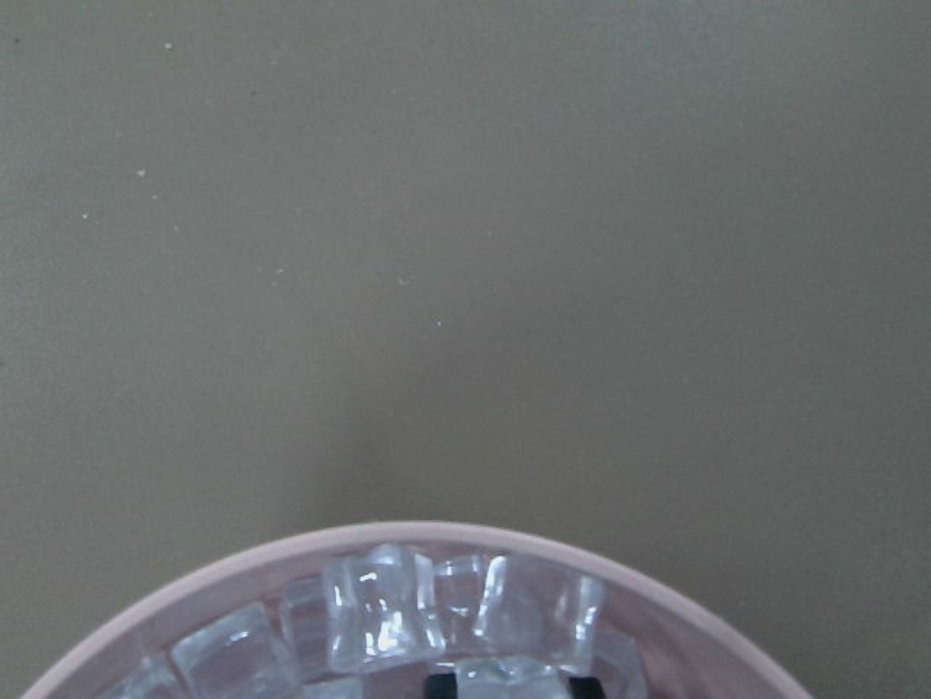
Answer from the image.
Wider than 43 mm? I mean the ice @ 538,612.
no

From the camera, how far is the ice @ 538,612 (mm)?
175 mm from the camera.

